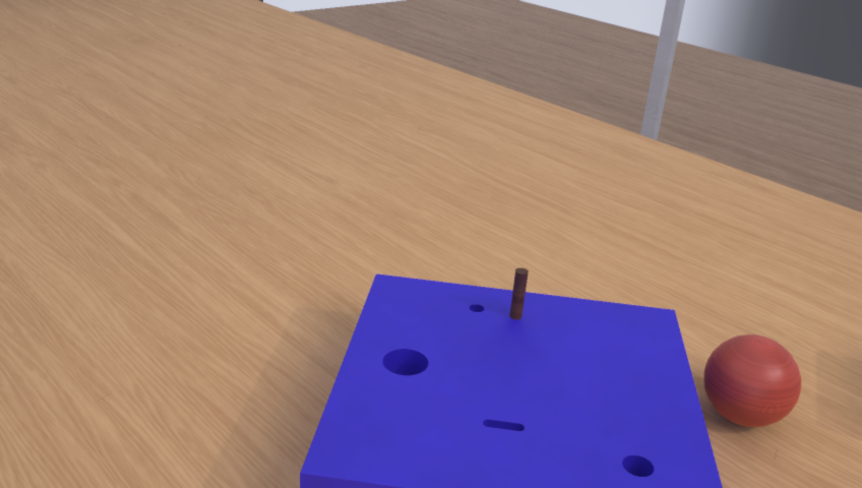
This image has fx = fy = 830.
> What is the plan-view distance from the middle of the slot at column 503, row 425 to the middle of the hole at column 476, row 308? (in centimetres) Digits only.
12
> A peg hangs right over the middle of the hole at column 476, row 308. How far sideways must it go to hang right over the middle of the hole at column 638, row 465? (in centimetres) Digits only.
16
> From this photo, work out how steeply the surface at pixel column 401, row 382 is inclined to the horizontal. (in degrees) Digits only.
0
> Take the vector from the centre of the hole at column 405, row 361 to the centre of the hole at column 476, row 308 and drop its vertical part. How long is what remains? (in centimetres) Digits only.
8
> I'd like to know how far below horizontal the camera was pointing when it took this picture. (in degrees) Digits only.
27
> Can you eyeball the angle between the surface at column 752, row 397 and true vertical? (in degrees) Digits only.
13
